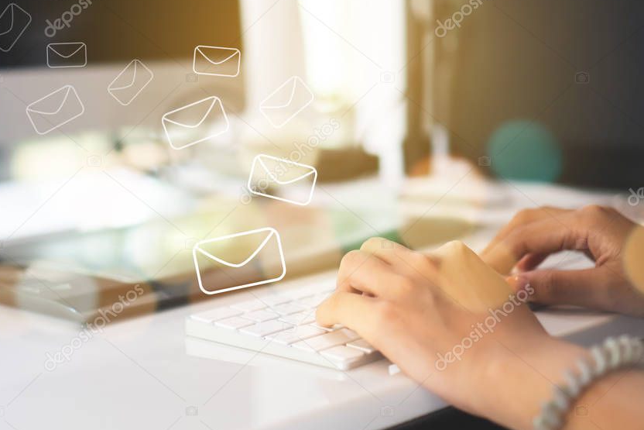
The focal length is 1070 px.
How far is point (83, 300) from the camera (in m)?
0.681
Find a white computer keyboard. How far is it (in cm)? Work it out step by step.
Position in the image: (283, 331)
Opposite edges: (188, 317), (381, 355)
Size in pixels = √((381 - 188)² + (355 - 317)²) = 197 px
Real size ≈ 11.5 cm
Distance = focal length × real size / size in pixels = 1070 × 11.5 / 197 = 62.5 cm
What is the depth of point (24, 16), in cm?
79.0
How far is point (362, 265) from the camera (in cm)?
63.5
